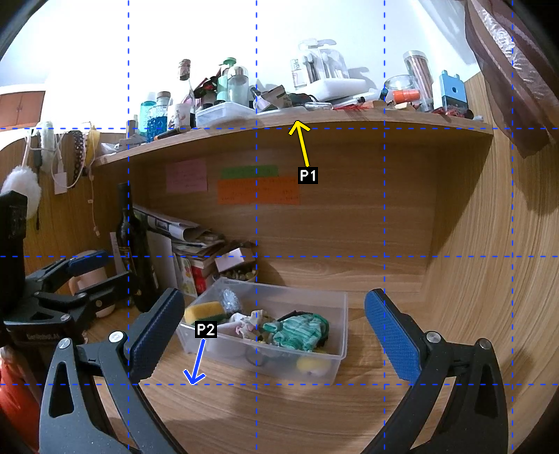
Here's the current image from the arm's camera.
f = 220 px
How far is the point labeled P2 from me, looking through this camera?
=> 0.26 m
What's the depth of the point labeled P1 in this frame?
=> 0.23 m
